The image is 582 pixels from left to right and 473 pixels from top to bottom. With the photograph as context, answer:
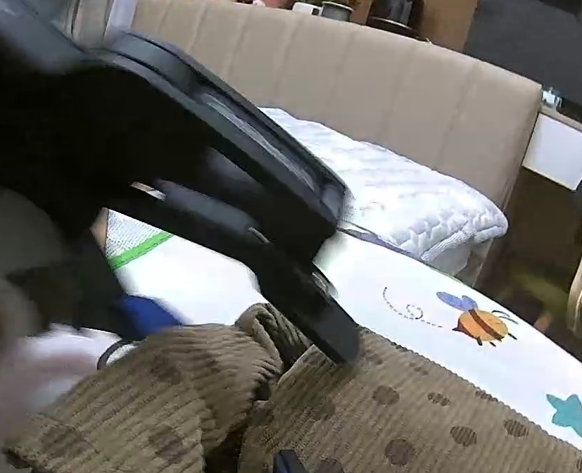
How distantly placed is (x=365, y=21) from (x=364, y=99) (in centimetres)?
63.3

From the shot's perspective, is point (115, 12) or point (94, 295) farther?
point (115, 12)

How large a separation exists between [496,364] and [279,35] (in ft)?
4.777

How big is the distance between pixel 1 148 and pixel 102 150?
0.029 metres

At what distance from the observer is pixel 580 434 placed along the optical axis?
276 millimetres

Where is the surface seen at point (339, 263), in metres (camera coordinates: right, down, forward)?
(0.037, 0.020, 0.406)

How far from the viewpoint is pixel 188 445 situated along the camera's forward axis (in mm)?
107

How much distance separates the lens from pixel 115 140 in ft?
0.413

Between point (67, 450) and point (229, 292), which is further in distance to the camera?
point (229, 292)

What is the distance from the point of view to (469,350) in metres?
0.332

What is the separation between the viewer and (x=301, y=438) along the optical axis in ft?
0.496

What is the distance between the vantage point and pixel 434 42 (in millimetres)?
1834

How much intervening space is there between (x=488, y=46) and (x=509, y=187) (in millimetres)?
607

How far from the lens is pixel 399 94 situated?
1.394 meters

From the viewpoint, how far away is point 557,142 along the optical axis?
4.097ft

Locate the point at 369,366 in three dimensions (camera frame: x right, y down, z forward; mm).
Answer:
(28, 45, 181)

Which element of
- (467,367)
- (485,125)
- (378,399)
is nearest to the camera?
(378,399)

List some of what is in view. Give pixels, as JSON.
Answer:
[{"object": "white quilt", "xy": [395, 193]}]
